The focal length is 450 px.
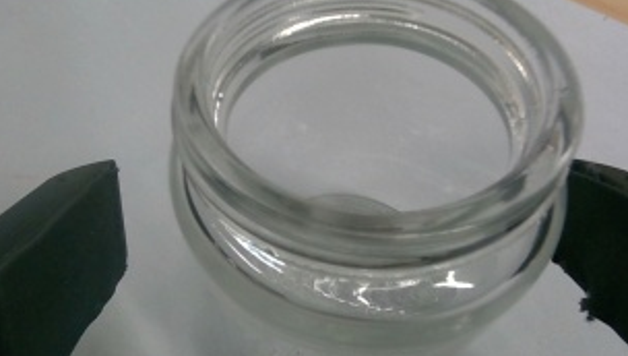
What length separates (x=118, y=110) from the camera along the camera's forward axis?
0.653 ft

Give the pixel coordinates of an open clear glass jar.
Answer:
[377, 245]

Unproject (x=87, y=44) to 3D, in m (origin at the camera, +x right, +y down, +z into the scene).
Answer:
(-0.118, -0.069, 0.224)

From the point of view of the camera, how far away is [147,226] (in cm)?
16.6

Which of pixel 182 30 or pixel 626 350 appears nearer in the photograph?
pixel 626 350

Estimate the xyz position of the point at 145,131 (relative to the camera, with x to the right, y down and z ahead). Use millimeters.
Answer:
(-73, -20, 192)

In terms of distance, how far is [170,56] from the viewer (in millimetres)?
219

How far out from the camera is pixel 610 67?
211 mm

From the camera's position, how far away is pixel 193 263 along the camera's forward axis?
0.158 metres

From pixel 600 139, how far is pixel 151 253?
182 mm

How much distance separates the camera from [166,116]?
19.7 centimetres

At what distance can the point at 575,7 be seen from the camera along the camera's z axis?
0.236 m

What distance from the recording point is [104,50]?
0.727 ft

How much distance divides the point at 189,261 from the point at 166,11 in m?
0.151

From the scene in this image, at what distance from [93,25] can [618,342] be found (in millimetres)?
265

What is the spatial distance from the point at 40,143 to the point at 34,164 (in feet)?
0.036

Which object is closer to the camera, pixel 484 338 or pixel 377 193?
pixel 484 338

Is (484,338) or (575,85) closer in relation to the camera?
(484,338)
